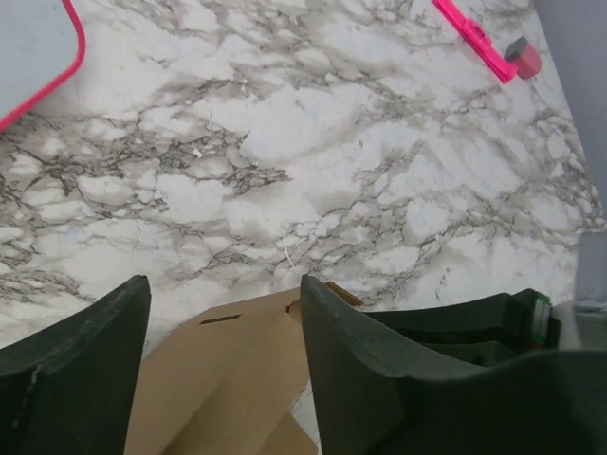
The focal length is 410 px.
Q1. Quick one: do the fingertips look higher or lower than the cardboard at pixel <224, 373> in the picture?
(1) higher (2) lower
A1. 1

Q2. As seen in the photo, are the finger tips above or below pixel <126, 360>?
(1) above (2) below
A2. 1

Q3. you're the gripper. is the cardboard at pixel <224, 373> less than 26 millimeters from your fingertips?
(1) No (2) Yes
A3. 1

